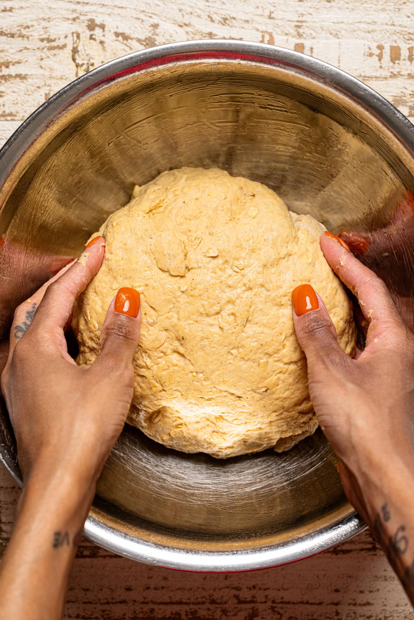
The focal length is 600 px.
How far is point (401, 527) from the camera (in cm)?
30.8
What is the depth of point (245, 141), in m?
0.408
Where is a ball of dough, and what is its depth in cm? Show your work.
Pixel: (214, 312)
Edge pixels: (184, 168), (244, 453)
Size in the image = √((244 − 184)² + (453 − 168)²) = 291 px
Actual size ≈ 18.5 cm
Depth = focal length × actual size / size in the image = 600 × 18.5 / 291 = 38.1 cm
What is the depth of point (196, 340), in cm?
37.3
